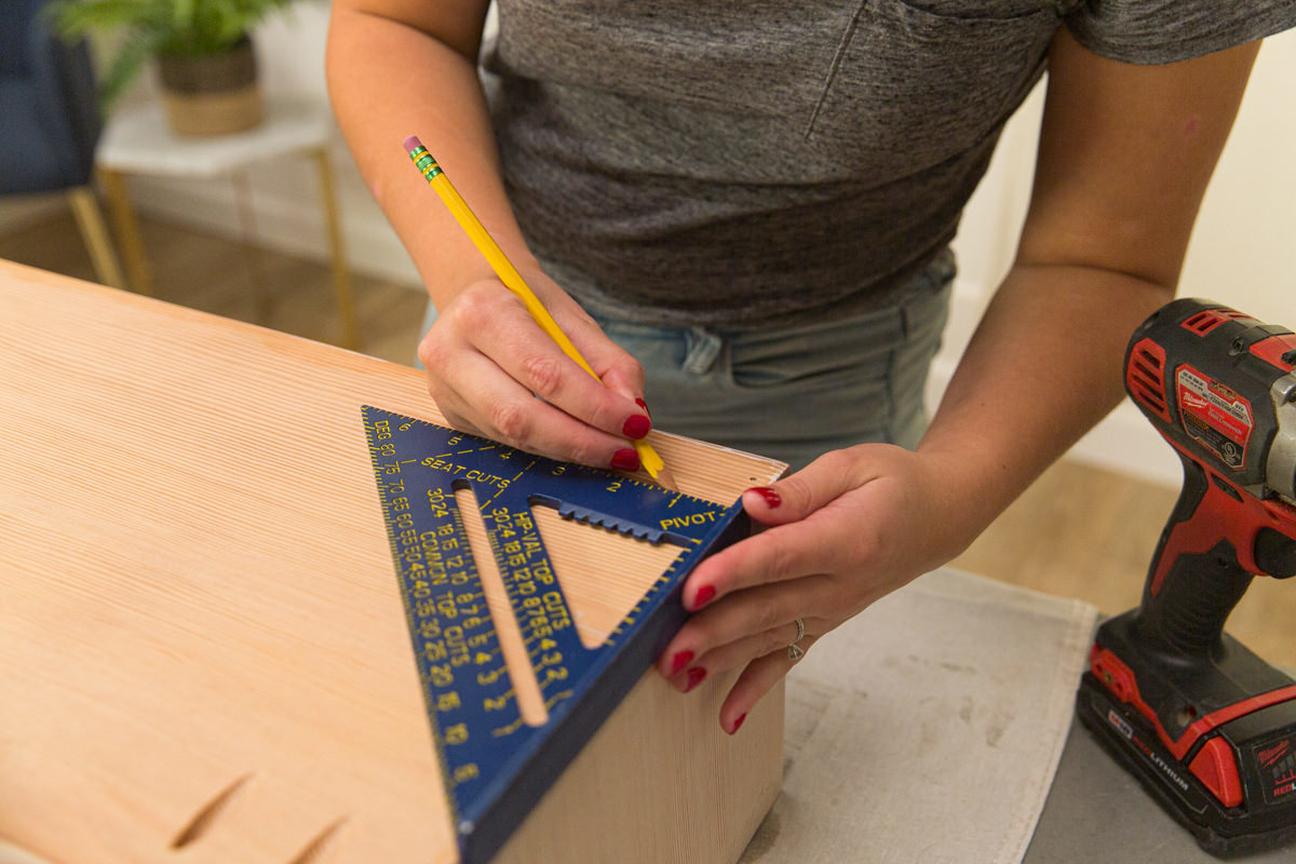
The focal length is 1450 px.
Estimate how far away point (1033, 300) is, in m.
0.693
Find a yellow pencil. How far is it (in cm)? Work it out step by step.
Location: (516, 280)
Endpoints: (407, 137), (674, 487)
Span in the image = sqrt((674 - 407)**2 + (487 - 137)**2) = 440 px
Real span ~ 19.1 cm
Distance = focal length * real span / span in the image = 1450 * 19.1 / 440 = 62.9 cm
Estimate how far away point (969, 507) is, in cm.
61.8
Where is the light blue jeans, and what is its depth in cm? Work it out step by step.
Location: (797, 376)
Endpoints: (423, 329), (929, 364)
Span in the image = sqrt((929 - 423)**2 + (364 - 329)**2) = 507 px
Real span ~ 27.8 cm
Distance = focal length * real span / span in the image = 1450 * 27.8 / 507 = 79.5 cm
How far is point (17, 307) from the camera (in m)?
0.727
